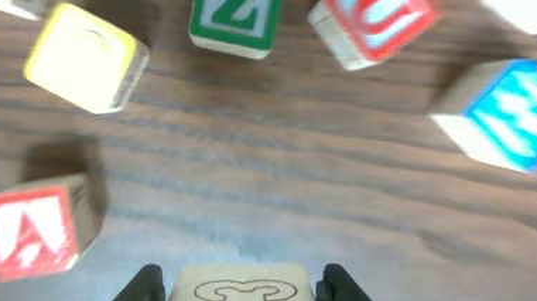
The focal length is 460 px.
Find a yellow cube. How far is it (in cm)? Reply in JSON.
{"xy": [86, 61], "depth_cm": 15.9}
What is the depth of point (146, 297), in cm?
7.9
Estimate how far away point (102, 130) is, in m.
0.19
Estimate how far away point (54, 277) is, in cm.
19.4
